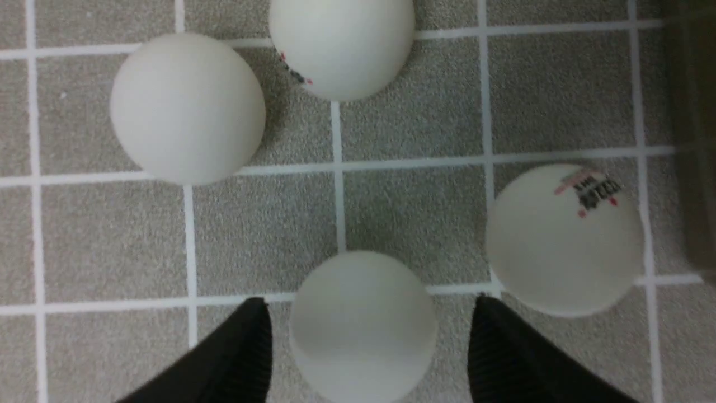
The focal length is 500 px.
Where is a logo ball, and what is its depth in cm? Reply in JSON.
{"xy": [565, 240], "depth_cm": 12.1}
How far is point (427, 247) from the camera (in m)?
0.159
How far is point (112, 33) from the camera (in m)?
0.161
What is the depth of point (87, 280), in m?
0.158
